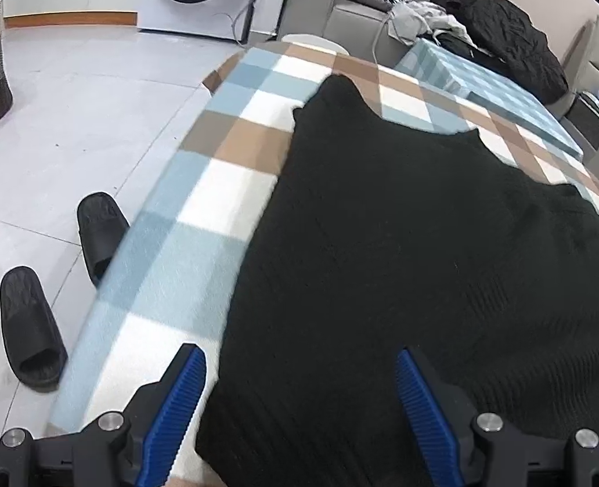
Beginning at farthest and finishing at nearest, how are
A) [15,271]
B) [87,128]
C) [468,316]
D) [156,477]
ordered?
[87,128] > [15,271] > [468,316] > [156,477]

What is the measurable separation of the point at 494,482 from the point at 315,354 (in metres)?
0.117

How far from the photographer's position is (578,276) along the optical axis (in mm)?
276

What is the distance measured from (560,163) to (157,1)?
2.178 m

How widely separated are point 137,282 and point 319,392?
0.112m

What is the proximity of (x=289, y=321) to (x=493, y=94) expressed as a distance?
1.220m

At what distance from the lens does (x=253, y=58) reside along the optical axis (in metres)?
0.421

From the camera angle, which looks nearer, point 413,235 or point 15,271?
point 413,235

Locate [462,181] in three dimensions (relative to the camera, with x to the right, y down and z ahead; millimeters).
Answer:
(153, -59, 311)

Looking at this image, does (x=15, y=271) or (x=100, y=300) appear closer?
(x=100, y=300)

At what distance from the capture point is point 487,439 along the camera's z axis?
6.3cm

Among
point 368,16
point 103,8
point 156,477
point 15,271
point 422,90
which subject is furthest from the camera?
point 103,8

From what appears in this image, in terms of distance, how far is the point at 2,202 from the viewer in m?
0.759

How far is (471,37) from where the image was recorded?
1.484 metres

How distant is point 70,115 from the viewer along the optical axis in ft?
3.565

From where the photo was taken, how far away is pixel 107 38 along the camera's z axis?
164.2 cm

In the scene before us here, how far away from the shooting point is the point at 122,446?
6.4cm

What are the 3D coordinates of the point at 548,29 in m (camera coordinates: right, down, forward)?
(1.941, -1.717, 1.922)

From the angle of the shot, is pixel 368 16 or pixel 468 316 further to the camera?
pixel 368 16

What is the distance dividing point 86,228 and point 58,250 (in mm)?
98

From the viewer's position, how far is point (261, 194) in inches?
9.97

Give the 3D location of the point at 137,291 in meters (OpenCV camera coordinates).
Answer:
(-0.088, 0.025, 0.178)
